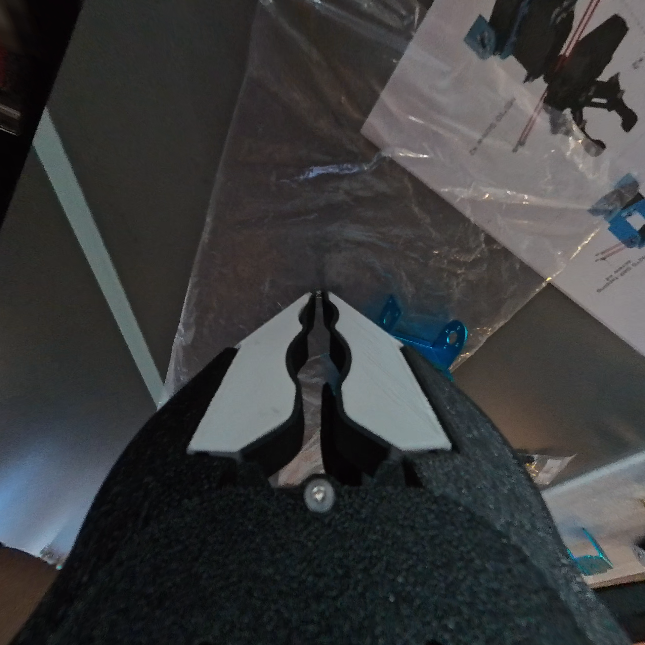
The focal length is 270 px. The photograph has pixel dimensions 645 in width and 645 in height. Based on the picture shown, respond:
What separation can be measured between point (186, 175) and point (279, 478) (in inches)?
10.15

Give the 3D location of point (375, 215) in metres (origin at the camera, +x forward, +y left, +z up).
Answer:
(0.134, -0.026, 0.053)

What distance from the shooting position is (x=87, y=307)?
0.540ft

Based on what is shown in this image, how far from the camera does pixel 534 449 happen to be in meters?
0.231

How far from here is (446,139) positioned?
4.58 inches

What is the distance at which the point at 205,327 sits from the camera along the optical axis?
0.171 m

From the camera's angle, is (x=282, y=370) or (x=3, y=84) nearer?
(x=282, y=370)

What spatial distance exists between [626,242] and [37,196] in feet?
0.962

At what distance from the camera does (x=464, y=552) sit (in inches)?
1.74

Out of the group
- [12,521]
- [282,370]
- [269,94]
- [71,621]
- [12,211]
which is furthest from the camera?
[12,521]

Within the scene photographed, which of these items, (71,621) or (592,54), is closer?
(71,621)

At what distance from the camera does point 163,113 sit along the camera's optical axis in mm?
114

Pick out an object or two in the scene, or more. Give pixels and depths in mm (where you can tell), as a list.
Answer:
- clear plastic bag (349, 216)
- blue metal bracket (429, 344): 173 mm
- dark table (139, 105): 112 mm

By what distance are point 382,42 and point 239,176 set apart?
0.075 metres

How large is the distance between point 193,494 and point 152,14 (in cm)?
15.7

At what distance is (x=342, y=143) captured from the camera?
0.118 meters

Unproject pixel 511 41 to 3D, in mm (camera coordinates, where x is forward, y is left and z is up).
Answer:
(100, -69, 104)

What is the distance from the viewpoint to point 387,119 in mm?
113
